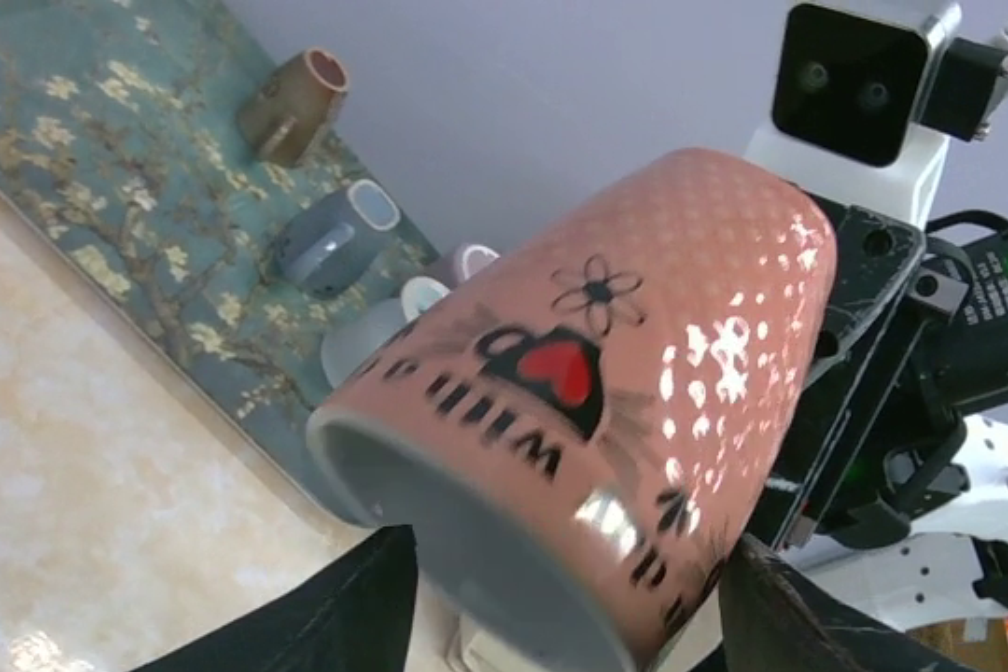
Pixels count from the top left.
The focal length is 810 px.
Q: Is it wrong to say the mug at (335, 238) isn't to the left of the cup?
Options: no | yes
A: yes
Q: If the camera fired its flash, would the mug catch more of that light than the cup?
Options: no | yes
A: no
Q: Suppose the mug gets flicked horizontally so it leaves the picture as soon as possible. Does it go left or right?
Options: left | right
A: left
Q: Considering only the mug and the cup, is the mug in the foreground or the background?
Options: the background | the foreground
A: the background
